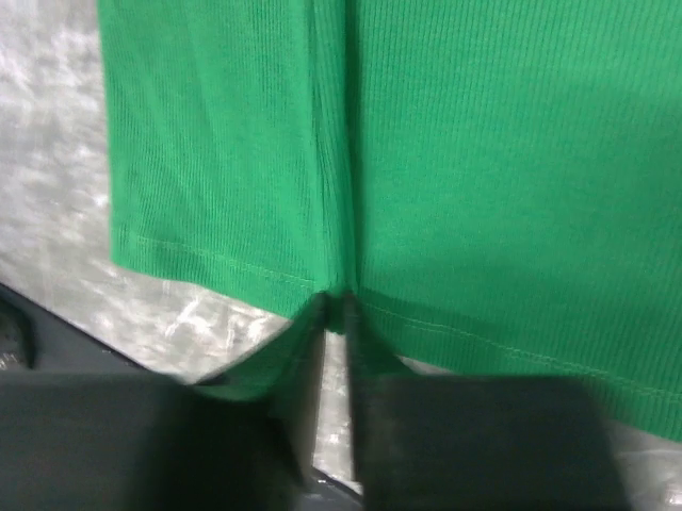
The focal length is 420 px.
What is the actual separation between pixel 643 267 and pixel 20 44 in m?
0.27

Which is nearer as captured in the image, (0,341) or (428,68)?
(428,68)

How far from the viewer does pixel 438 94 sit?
0.12 meters

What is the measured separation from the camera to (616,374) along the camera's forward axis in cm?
11.9

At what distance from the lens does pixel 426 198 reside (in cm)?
12.8

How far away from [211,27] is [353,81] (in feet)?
0.19

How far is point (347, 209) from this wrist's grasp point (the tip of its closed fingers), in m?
0.04

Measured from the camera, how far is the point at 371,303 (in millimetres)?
150

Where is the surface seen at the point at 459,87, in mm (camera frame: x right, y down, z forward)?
(30, -45, 114)

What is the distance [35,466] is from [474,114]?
115mm

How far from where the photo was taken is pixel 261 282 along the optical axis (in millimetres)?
172

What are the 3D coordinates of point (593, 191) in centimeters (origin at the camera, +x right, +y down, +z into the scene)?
(6.3, -1.6, 10.7)

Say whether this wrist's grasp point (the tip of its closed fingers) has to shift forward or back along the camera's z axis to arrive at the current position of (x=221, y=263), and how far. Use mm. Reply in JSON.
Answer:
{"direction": "forward", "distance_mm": 29}

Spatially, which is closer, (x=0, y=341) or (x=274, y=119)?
(x=274, y=119)

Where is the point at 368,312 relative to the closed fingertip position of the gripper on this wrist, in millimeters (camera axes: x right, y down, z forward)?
(12, 3, 2)

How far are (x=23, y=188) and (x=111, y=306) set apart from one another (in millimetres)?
85

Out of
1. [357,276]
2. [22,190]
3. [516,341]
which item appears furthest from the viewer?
[22,190]

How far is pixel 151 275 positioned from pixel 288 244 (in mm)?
82

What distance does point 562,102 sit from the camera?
104 millimetres

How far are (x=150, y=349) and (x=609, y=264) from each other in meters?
0.22

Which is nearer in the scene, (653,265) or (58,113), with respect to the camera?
(653,265)

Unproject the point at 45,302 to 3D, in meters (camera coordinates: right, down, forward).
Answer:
(-0.197, 0.032, 0.268)

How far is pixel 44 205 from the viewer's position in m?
0.23

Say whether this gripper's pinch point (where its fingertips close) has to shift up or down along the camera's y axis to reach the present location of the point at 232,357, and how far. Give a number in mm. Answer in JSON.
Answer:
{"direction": "down", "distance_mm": 31}

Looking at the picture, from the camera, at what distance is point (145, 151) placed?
0.18 m

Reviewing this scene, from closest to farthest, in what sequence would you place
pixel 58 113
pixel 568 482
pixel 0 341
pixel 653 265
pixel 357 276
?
pixel 568 482
pixel 653 265
pixel 357 276
pixel 58 113
pixel 0 341

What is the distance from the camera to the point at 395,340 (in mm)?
149
